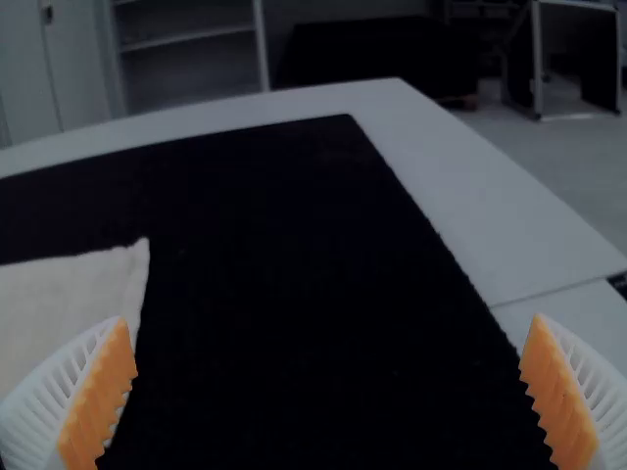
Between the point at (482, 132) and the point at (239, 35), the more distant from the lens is the point at (239, 35).
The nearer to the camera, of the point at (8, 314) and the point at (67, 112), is the point at (8, 314).
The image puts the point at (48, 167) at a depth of 0.82 metres.
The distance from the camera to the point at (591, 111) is 3.28 metres.
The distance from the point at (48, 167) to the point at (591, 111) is 3.53 metres.
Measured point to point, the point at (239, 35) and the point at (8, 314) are 3.50 metres apart.
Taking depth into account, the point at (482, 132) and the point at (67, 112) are 2.74 metres apart.
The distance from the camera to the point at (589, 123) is 3.10 metres.
